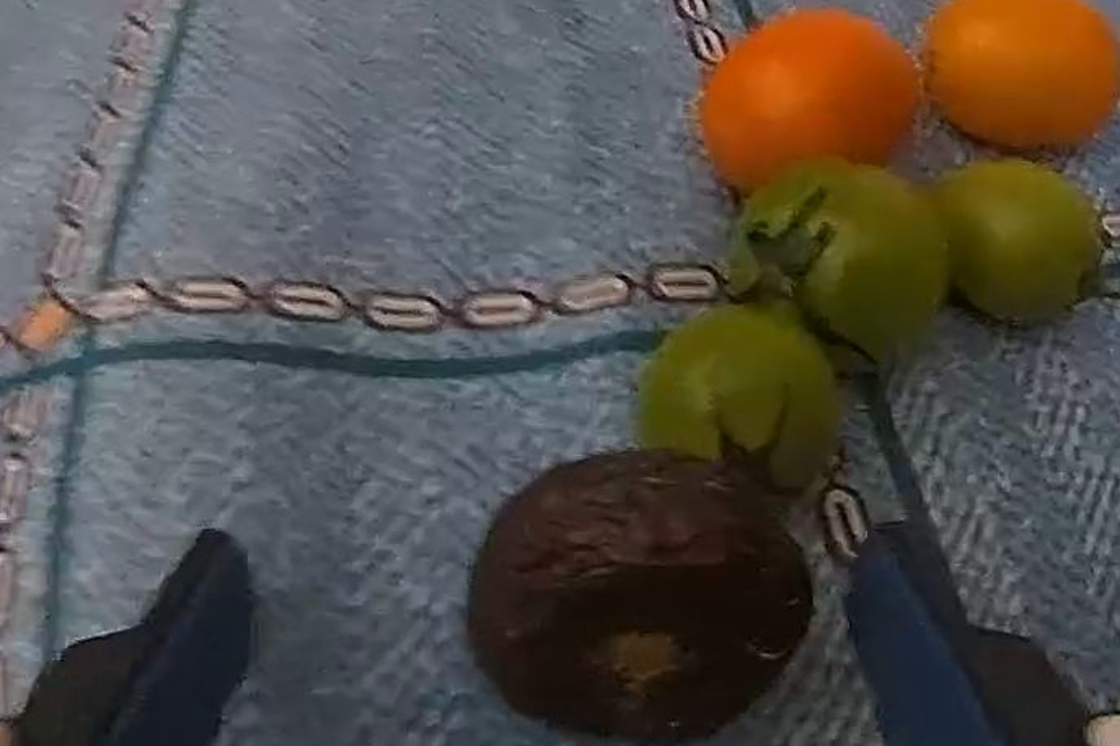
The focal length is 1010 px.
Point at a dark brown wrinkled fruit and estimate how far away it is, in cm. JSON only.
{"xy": [638, 587], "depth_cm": 10.4}
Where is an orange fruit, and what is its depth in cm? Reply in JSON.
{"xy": [809, 80], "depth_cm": 16.1}
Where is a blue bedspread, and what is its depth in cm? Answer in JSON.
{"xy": [149, 124], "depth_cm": 18.9}
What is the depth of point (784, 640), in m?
0.110
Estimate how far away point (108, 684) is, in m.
0.080
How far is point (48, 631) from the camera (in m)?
0.122
